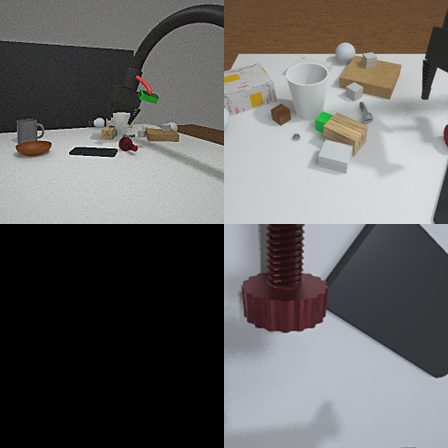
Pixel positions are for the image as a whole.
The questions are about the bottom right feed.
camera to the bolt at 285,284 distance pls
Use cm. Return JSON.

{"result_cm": 15.6}

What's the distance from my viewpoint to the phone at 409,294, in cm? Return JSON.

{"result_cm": 22.1}

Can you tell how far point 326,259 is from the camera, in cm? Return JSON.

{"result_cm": 19.3}

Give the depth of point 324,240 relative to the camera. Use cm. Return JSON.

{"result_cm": 18.6}

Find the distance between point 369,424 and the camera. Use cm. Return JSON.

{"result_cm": 29.4}

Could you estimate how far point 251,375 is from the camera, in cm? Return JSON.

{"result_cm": 21.4}

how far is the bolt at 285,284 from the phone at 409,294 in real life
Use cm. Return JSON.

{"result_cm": 10.1}

